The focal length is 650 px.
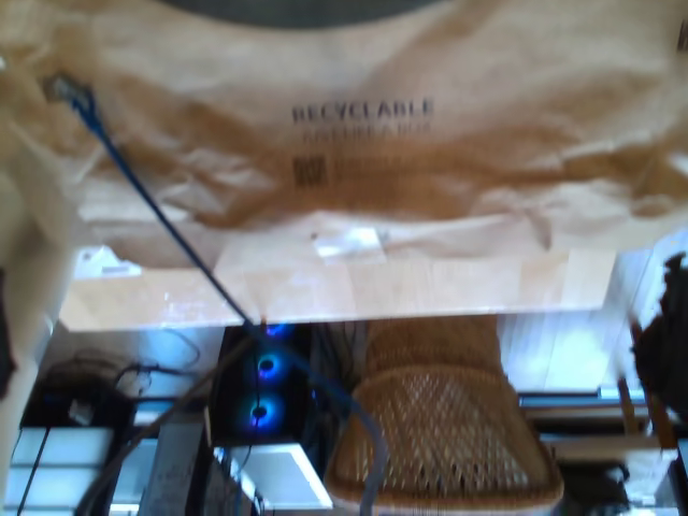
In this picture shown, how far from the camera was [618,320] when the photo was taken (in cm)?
195.9

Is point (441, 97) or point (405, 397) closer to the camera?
point (441, 97)

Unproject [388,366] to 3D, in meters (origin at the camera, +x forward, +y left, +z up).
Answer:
(1.611, -0.116, -0.255)

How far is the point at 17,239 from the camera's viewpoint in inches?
22.19

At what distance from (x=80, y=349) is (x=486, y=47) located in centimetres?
220.9

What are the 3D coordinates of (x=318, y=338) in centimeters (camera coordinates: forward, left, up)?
(204.3, 7.1, -23.7)

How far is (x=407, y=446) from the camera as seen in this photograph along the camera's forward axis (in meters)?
1.406

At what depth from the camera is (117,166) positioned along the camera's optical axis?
460 mm

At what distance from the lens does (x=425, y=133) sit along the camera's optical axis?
43.2 cm

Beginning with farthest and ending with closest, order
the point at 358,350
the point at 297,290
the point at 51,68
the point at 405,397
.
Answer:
the point at 358,350 → the point at 405,397 → the point at 297,290 → the point at 51,68

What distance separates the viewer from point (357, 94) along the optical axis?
16.18 inches

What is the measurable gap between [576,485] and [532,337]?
0.451m

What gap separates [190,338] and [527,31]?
195.2 centimetres

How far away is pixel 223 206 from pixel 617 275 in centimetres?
155.3

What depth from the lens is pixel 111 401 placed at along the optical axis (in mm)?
2577

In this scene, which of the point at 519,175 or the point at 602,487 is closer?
the point at 519,175

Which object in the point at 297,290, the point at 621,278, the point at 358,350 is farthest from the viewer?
the point at 358,350

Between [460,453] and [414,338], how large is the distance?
35.2 cm

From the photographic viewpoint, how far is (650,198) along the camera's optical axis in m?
0.453

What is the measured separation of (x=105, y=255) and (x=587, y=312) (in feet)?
5.256

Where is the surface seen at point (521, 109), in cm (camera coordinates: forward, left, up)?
(41.0, -11.2, 9.5)

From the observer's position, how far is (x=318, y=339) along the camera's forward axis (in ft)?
6.705

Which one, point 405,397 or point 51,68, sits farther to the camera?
point 405,397
